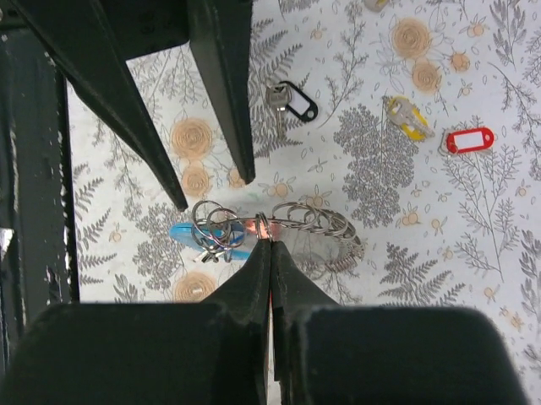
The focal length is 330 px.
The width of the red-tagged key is 21 millimeters.
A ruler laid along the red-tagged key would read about 50 millimeters.
